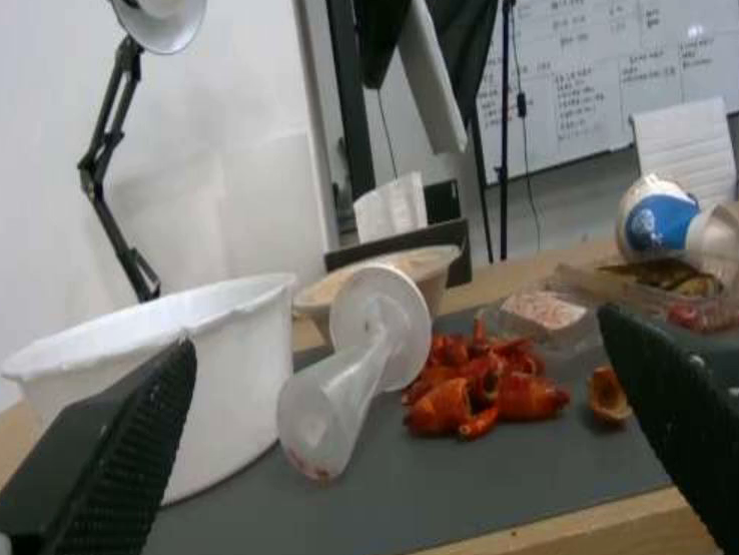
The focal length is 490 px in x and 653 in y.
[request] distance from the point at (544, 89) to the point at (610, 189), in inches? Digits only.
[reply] 28.5
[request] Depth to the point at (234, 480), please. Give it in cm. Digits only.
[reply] 33.7
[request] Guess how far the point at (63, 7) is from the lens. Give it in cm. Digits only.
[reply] 80.8
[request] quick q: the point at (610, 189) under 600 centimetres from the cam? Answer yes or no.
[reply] yes
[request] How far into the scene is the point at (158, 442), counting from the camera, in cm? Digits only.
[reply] 9.5
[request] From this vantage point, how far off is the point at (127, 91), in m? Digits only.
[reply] 0.663
